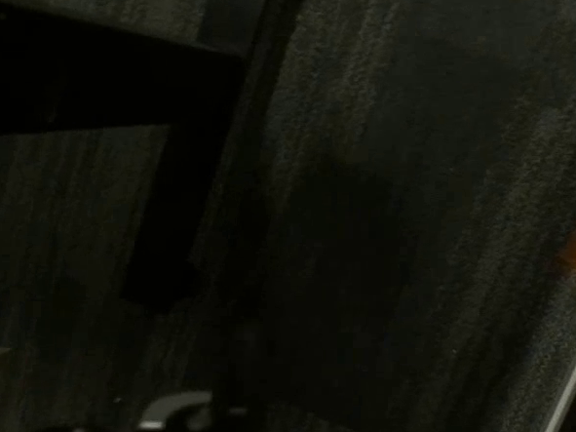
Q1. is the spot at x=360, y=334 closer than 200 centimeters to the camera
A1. yes

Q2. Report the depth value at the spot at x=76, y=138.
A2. 102.5 centimeters

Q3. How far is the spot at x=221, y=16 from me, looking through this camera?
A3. 88.6 centimeters

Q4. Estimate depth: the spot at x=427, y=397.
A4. 99.2 centimeters

